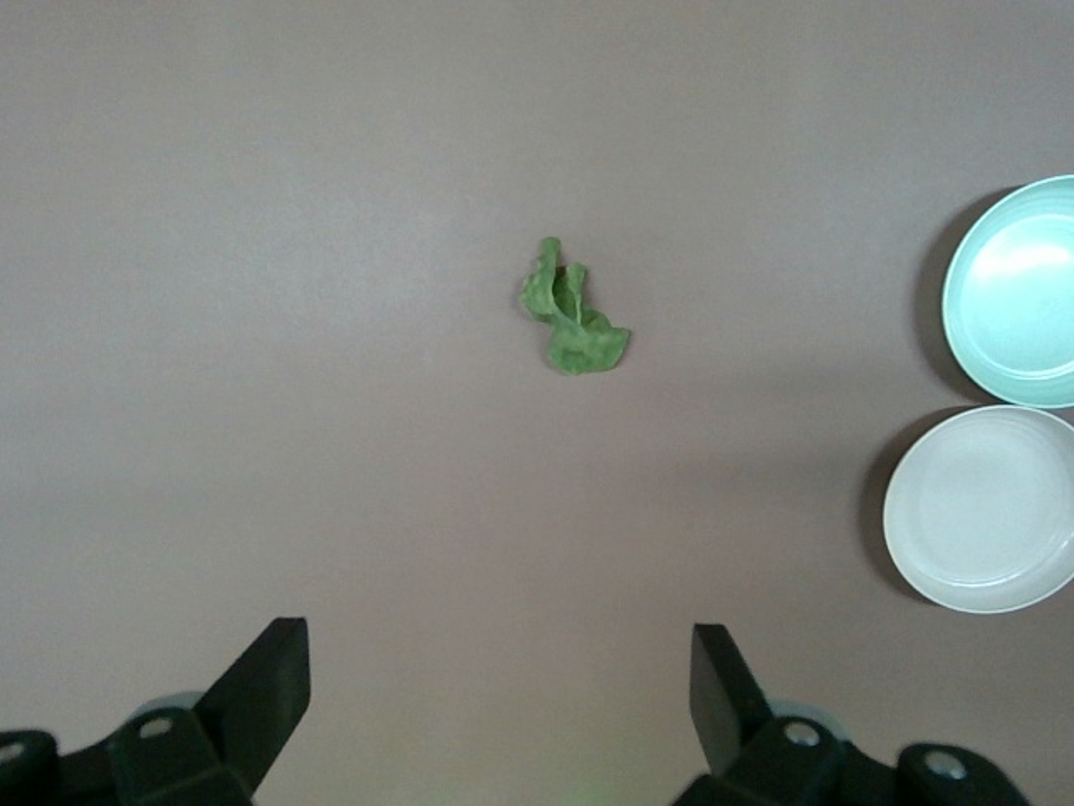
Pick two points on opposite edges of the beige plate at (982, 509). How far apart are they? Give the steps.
Physical size ≈ 19.6 cm
Edge pixels: (977, 408), (977, 613)
Size in the image = 613 - 408 = 205 px
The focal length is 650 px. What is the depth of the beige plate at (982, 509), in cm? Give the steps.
Depth = focal length · physical size / size in the image = 650 · 19.6 / 205 = 62.1 cm
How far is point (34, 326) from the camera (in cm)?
62.4
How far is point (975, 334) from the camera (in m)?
0.580
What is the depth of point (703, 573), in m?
0.636
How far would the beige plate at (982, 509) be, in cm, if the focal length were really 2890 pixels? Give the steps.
Depth = focal length · physical size / size in the image = 2890 · 19.6 / 205 = 276.3 cm
